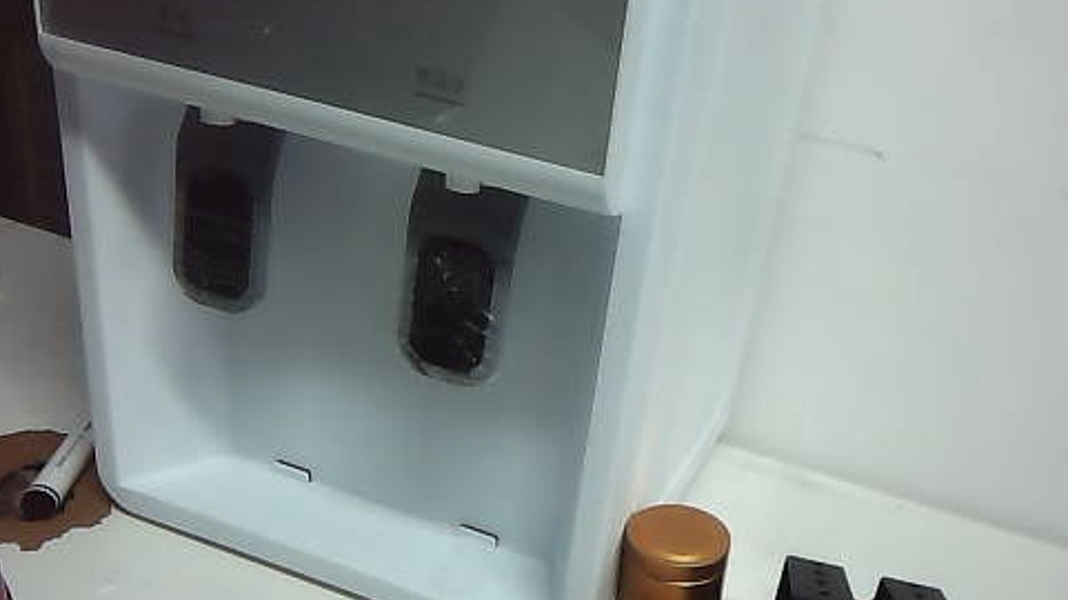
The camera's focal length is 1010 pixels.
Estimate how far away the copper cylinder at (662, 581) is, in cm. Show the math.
Physical span ≈ 4.3 cm
Edge pixels: (621, 574), (720, 591)
Apparent span = sqrt((720 - 621)^2 + (591 - 574)^2) = 100 px
Distance = focal length * physical span / apparent span = 1010 * 4.3 / 100 = 43.4 cm
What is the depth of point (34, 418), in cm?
54.9
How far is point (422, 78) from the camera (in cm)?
33.0
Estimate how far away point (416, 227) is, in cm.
37.3
